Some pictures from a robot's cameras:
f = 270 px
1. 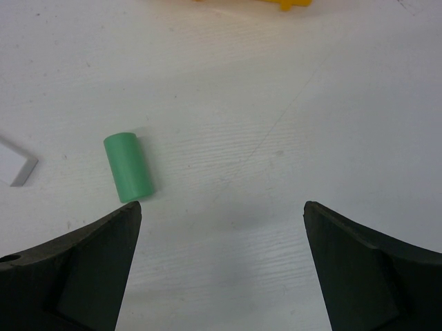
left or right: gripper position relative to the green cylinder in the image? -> Right.
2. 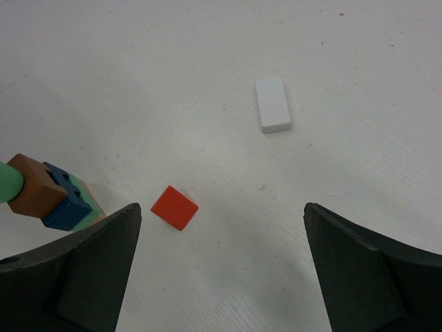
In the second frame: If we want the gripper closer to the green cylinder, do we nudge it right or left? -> Left.
